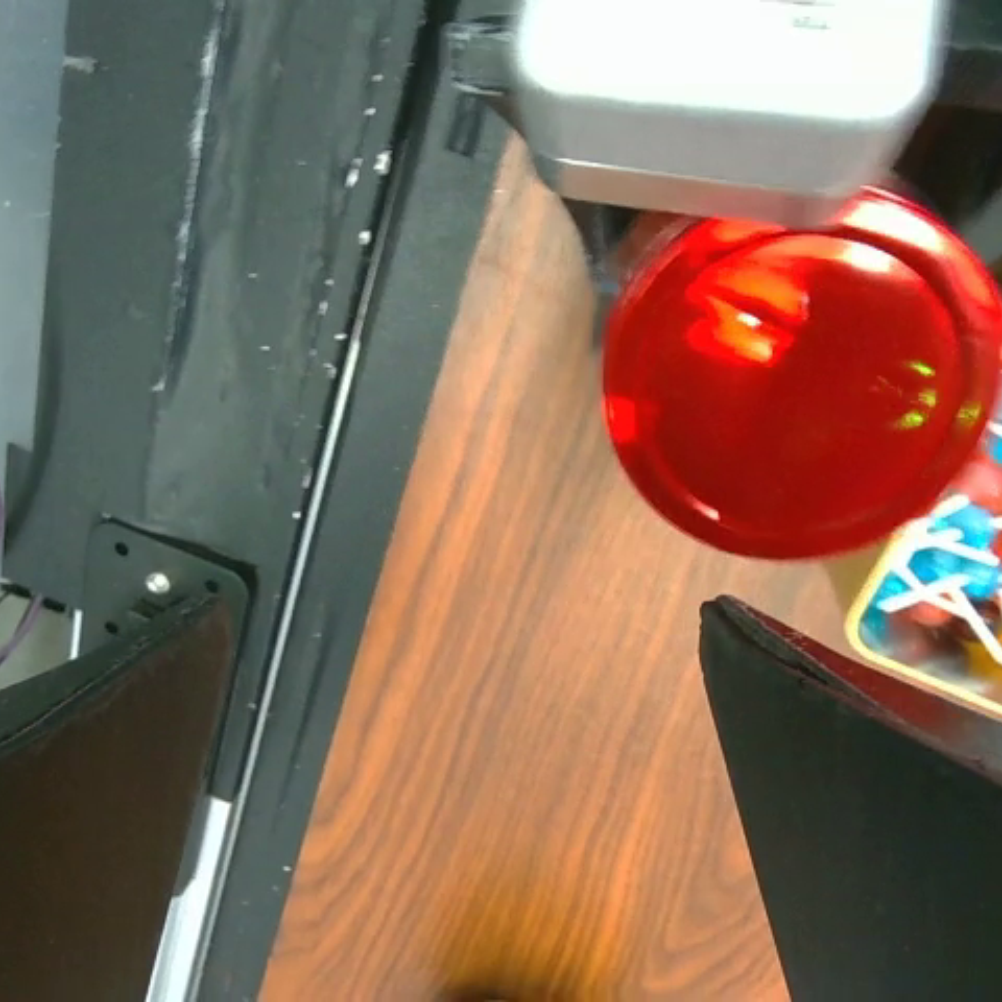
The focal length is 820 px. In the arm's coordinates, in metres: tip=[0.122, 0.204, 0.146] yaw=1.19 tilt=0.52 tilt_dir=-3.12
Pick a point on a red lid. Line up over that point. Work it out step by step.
Red lid: pixel (800, 380)
Going straight down, the gripper lands at: (555, 405)
Error right in the image ≈ 0.053 m
Error up in the image ≈ 0.044 m
Image right, in the arm's axes = (cos(yaw), sin(yaw)) = (cos(1.19), sin(1.19)) = (0.372, 0.928)
Image up, in the arm's axes = (-sin(yaw), cos(yaw)) = (-0.928, 0.372)
Move = error right * image right + error up * image up = 0.053 * (0.372, 0.928) + 0.044 * (-0.928, 0.372) = (-0.021, 0.066) m
Goal = tip + move = (0.122, 0.204) + (-0.021, 0.066) = (0.101, 0.270) m
Distance to move = sqrt((-0.021)^2 + 0.066^2) = 0.069 m
Lined up before moving (within 0.02 m)? 0.069 >= 0.02, so no
